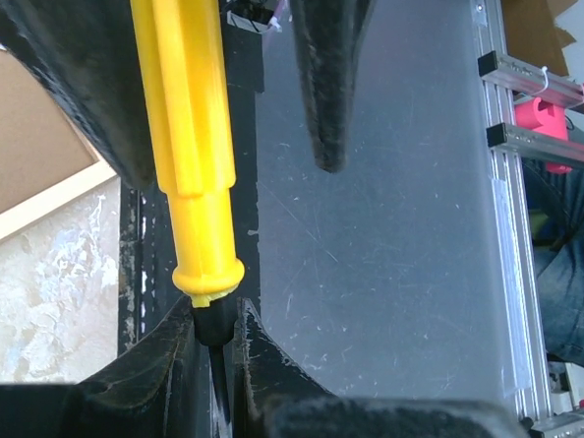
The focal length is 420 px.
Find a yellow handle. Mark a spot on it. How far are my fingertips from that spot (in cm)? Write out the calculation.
Where the fingertips would meet: at (218, 306), depth ≈ 14.8 cm
Yellow handle: at (175, 21), depth ≈ 8.6 cm
Forward = object depth - fingertip depth = 8.6 - 14.8 = -6.2 cm
Right of the fingertips ≈ -0.6 cm
Down from the fingertips ≈ -6.9 cm
Total distance = √(forward² + right² + down²) = √((-6.2)² + (-0.6)² + (-6.9)²) = 9.3 cm
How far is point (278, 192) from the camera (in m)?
0.42
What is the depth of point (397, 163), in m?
0.51
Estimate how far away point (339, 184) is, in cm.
46.1
